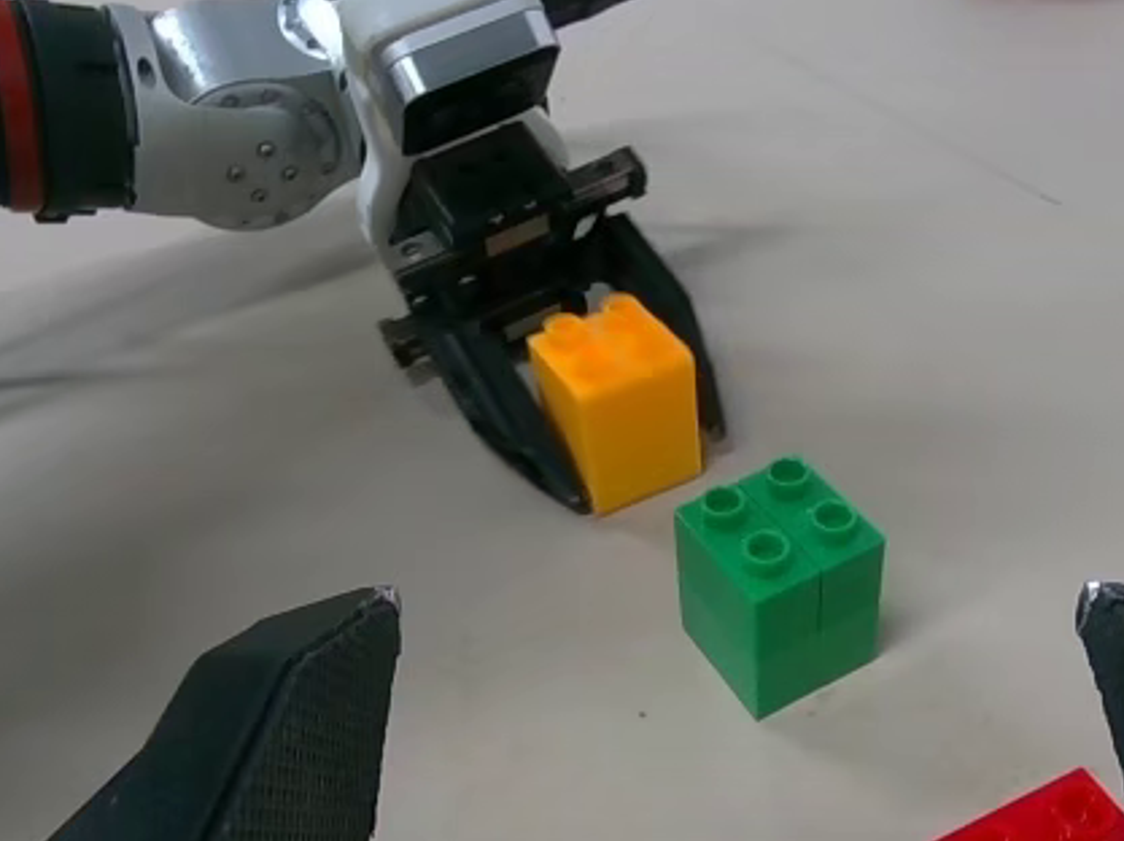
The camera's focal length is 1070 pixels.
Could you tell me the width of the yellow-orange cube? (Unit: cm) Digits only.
3.6
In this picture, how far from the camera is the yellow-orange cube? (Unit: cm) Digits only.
25.3
